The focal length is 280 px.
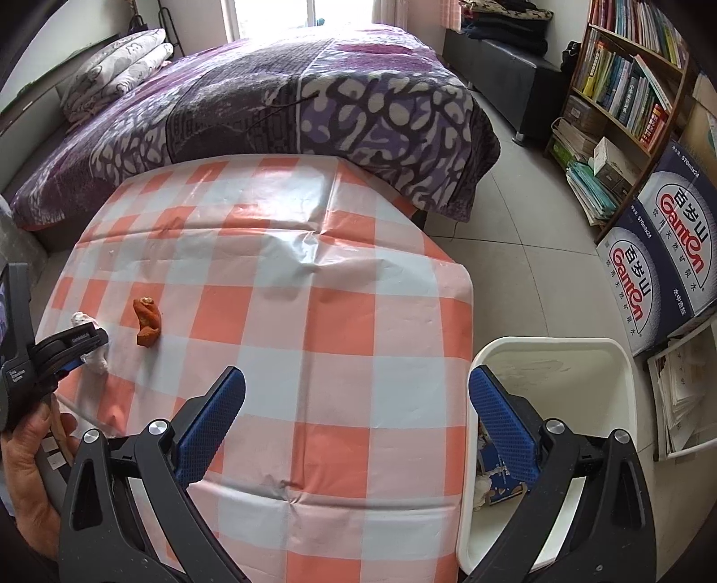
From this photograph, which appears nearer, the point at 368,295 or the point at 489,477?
the point at 368,295

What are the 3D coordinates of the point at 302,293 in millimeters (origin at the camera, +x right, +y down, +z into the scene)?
(-48, 0, 235)

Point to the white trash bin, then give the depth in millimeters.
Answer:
[556,359], 237 millimeters

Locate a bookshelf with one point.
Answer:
(628, 90)

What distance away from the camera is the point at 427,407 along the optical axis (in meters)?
0.191

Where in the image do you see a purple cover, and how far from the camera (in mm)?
[314,103], 343 mm

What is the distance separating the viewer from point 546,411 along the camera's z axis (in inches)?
13.02

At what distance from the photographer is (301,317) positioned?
225 millimetres

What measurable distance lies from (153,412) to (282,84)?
465 millimetres

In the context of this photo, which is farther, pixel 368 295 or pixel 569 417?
pixel 569 417

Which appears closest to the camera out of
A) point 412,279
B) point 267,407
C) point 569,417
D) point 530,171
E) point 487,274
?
point 267,407

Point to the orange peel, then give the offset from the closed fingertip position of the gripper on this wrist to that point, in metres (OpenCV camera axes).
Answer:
(147, 321), offset (-0.205, -0.009, 0.079)

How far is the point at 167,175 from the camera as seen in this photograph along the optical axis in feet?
1.152

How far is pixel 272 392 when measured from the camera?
197 mm

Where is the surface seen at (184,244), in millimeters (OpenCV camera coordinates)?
(-196, -55, 264)

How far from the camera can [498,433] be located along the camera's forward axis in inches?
3.10

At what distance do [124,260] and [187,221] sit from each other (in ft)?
0.348

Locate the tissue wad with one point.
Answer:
(97, 359)

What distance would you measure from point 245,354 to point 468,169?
421mm

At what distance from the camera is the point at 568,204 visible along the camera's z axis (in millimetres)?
714

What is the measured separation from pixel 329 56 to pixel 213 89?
0.815 ft

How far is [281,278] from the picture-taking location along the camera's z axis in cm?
24.2
